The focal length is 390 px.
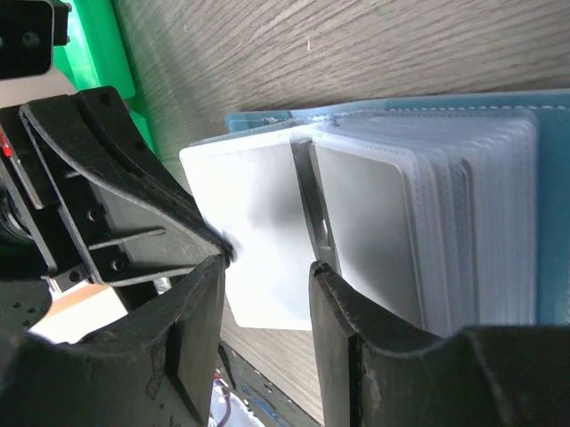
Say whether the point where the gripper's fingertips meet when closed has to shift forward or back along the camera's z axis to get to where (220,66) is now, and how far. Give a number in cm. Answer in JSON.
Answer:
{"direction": "forward", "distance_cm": 5.2}

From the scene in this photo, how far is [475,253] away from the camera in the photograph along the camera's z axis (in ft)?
0.33

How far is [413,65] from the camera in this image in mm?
114

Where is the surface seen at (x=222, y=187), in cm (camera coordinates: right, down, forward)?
(-2.7, -1.1, 16.6)

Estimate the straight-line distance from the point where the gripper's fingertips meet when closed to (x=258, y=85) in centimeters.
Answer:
8.6

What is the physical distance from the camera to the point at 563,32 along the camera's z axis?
0.272 ft

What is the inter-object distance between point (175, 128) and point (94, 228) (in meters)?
0.12

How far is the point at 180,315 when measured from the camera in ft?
0.28

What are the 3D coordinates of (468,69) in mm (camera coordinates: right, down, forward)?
(48, -38, 102)

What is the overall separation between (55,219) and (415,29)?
0.19 meters

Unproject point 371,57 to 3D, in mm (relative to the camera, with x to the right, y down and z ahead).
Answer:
(28, -50, 124)

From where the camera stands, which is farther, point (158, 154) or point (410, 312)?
point (158, 154)

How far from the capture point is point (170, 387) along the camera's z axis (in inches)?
2.72

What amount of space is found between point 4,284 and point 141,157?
5.81 inches

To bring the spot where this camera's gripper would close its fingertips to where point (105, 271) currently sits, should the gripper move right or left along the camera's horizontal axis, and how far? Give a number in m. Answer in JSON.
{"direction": "left", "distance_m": 0.087}

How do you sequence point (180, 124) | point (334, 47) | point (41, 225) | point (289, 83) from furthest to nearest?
point (180, 124), point (41, 225), point (289, 83), point (334, 47)

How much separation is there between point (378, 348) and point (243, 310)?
0.14 meters

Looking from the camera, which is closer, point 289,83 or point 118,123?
point 289,83

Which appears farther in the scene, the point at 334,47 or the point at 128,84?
the point at 128,84

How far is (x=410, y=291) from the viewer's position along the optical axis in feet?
0.36

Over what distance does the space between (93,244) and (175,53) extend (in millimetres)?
127

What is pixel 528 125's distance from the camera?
0.301 ft

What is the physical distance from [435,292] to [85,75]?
288 millimetres

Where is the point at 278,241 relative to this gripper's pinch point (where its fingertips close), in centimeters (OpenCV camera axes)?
(0.5, -0.8, 1.6)

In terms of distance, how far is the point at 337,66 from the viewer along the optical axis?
0.14m

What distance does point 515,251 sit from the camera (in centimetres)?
10.2

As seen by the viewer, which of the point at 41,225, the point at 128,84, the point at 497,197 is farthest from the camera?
the point at 128,84
